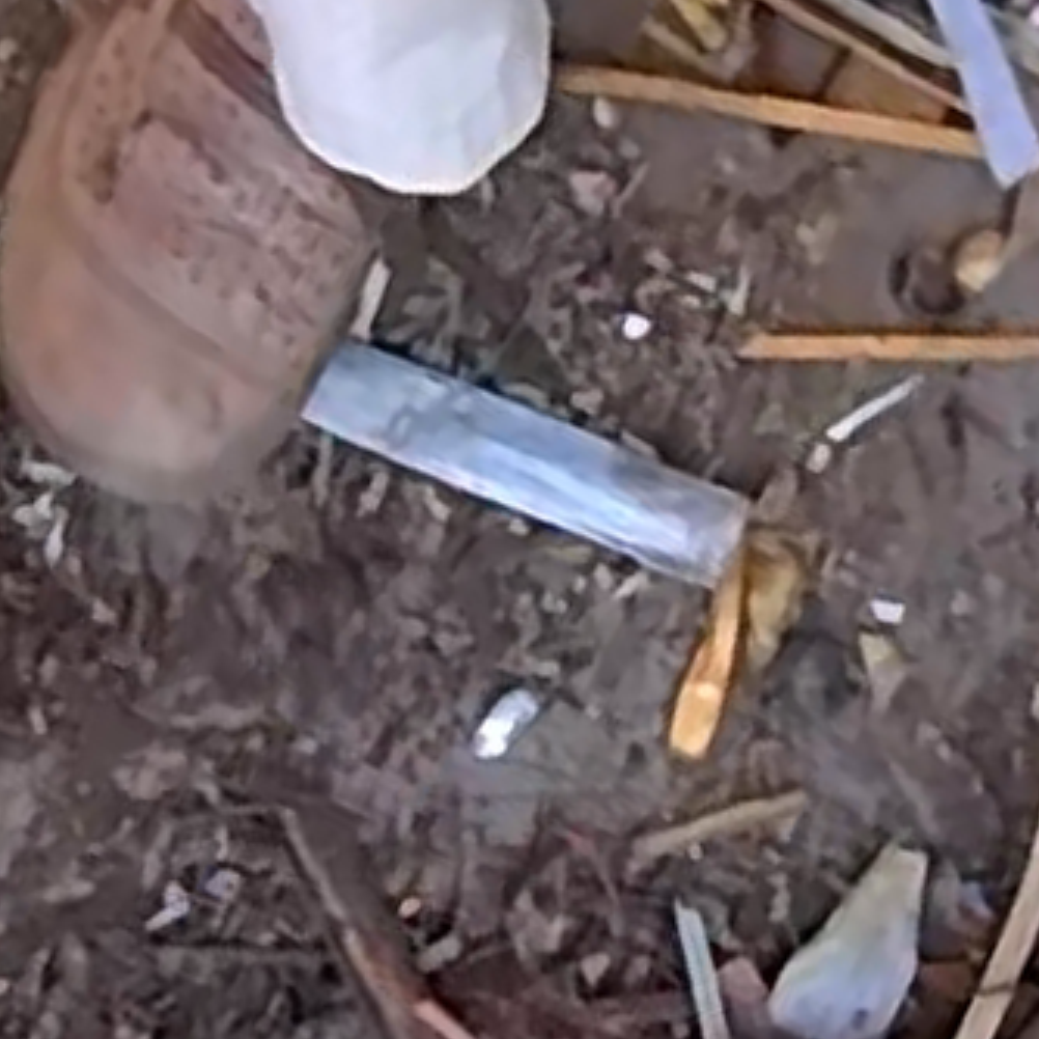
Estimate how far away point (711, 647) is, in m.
0.501
